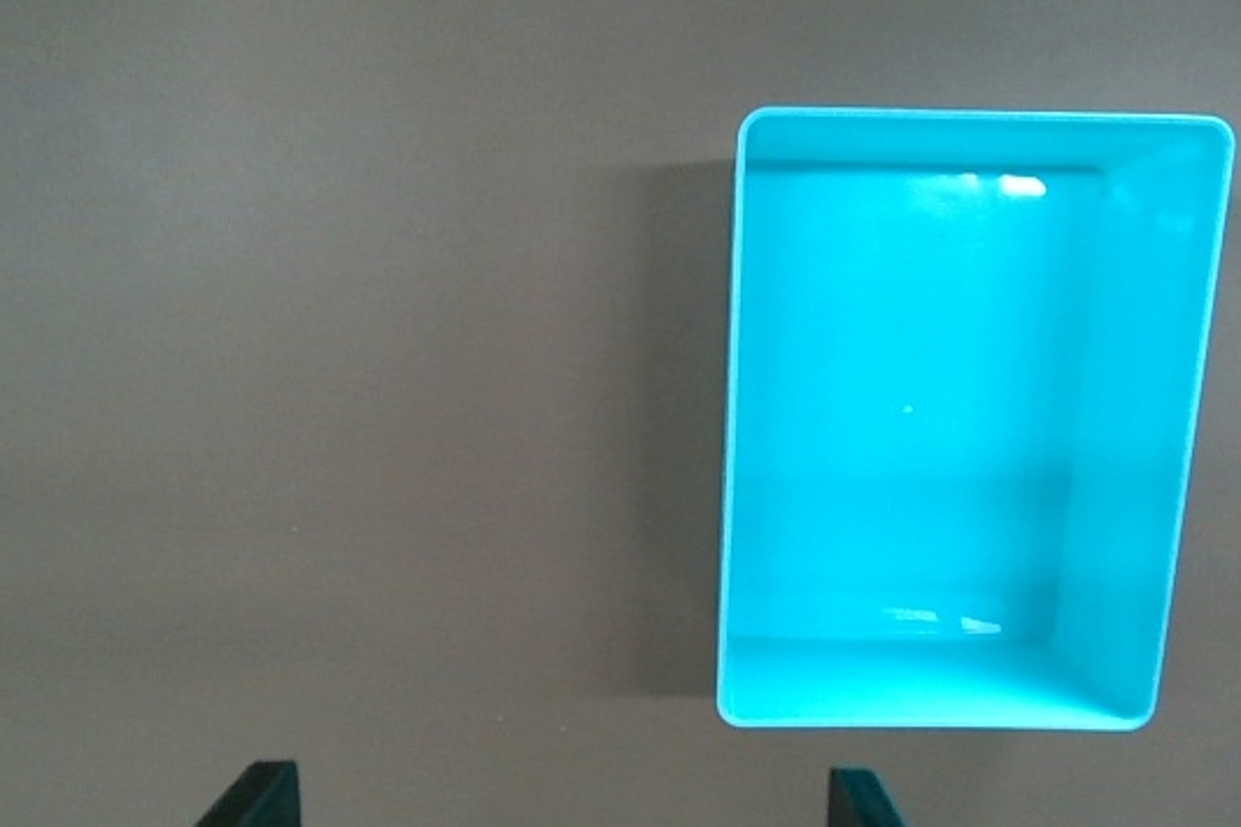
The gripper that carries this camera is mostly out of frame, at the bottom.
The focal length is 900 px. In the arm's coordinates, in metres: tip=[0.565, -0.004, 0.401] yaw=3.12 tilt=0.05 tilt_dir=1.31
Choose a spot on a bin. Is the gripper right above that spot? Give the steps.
Bin: at (967, 122)
Going straight down, the gripper lands at: (616, 447)
Gap right in the picture: about 0.177 m
Gap up in the picture: about 0.174 m
Picture right, in the arm's axes = (cos(yaw), sin(yaw)) = (cos(3.12), sin(3.12)) = (-1.000, 0.022)
Picture up, in the arm's axes = (-sin(yaw), cos(yaw)) = (-0.022, -1.000)
Move = gap right * picture right + gap up * picture up = 0.177 * (-1.000, 0.022) + 0.174 * (-0.022, -1.000) = (-0.181, -0.170) m
New position = tip + move = (0.565, -0.004) + (-0.181, -0.170) = (0.384, -0.174) m
Distance to move = sqrt((-0.181)^2 + (-0.170)^2) = 0.248 m
Lined up (within 0.02 m)? 0.248 >= 0.02, so no
